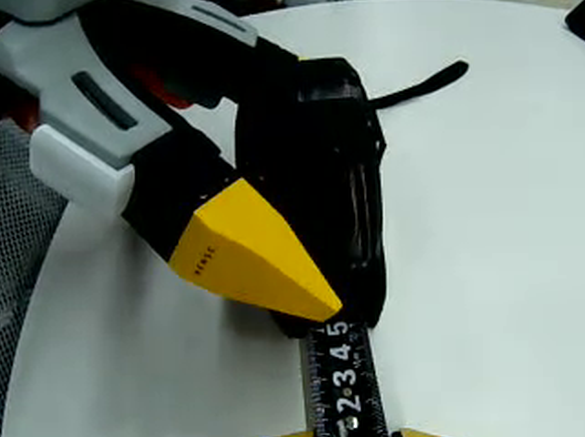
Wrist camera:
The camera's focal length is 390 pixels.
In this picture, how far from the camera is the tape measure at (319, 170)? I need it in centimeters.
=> 10.6 centimeters
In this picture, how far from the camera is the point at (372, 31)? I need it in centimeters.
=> 35.6 centimeters
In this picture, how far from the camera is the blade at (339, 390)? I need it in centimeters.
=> 11.1 centimeters
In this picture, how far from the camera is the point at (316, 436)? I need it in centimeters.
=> 10.1 centimeters
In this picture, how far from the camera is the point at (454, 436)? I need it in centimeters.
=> 11.3 centimeters
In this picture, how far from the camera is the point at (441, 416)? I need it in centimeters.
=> 12.0 centimeters
